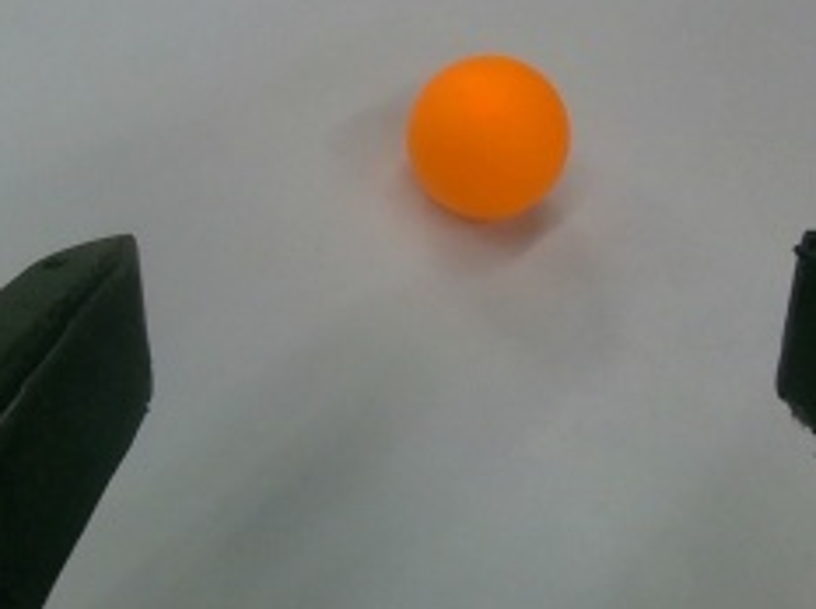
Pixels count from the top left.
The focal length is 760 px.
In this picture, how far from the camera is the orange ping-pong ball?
6.8 inches

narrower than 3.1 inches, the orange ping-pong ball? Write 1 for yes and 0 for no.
1

